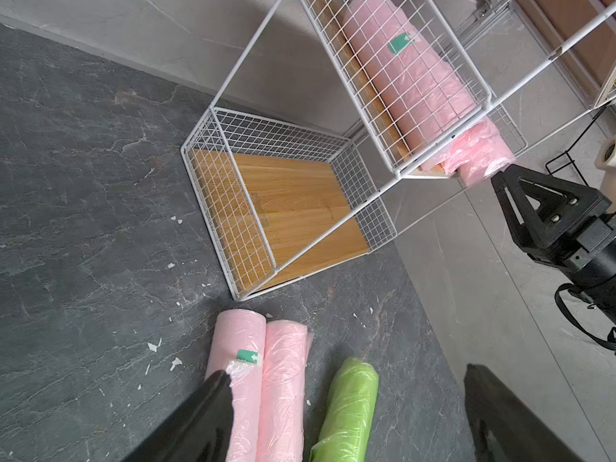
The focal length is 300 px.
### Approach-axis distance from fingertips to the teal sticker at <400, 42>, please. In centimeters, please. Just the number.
20.0

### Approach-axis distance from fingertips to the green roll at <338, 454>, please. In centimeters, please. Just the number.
10.6

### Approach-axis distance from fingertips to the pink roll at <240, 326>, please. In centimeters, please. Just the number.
15.1

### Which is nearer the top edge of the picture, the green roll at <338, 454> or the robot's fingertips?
the robot's fingertips

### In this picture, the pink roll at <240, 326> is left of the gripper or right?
left

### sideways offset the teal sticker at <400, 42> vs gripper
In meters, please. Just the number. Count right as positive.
0.039

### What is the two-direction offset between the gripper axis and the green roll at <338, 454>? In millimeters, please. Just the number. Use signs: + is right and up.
[-12, -245]

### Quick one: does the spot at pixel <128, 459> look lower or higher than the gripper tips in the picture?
lower

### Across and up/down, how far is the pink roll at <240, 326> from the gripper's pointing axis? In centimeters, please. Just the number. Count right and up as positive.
[-10.6, -12.8]

